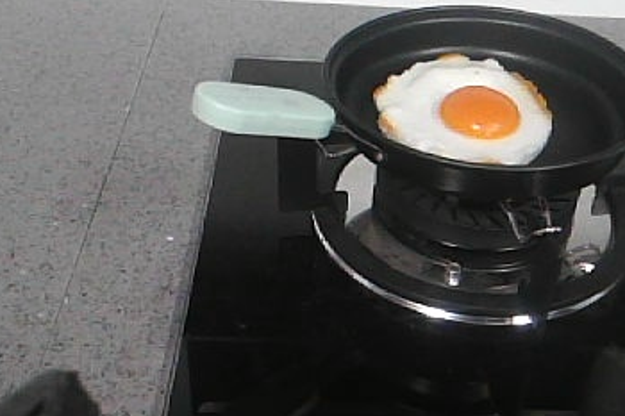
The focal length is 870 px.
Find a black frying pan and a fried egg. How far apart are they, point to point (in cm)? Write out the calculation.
Black frying pan: at (600, 93), depth ≈ 46.3 cm
Fried egg: at (466, 113), depth ≈ 42.9 cm
Gap in the image plane ≈ 7.6 cm
Depth gap = 46.3 − 42.9 = 3.4 cm
Distance = √(gap in the image plane² + depth gap²) = √(7.6² + 3.4²) = 8.3 cm
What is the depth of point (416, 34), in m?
0.49
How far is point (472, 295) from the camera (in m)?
0.43
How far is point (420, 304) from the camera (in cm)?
42.4
